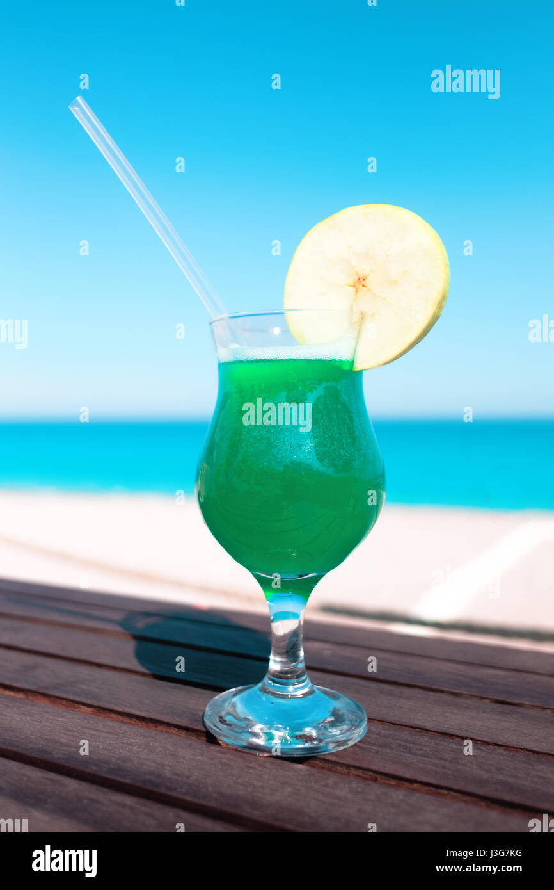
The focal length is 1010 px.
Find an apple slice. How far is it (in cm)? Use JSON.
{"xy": [368, 280], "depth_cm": 43.8}
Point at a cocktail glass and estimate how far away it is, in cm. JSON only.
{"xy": [290, 506], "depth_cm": 39.5}
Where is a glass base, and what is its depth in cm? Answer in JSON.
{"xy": [285, 721], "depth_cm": 39.2}
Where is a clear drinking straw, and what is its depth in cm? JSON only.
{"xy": [148, 205], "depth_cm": 47.2}
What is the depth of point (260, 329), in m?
0.41
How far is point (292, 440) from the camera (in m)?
0.40
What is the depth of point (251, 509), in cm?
39.9
